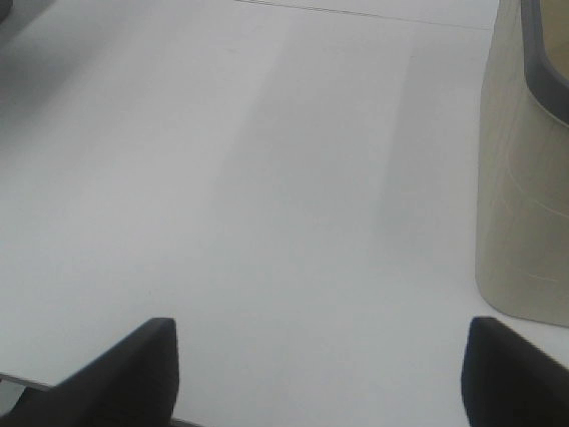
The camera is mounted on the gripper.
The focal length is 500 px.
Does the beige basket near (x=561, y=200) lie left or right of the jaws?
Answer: Easy: right.
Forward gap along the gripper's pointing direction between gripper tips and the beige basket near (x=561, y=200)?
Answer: About 15.9 cm.
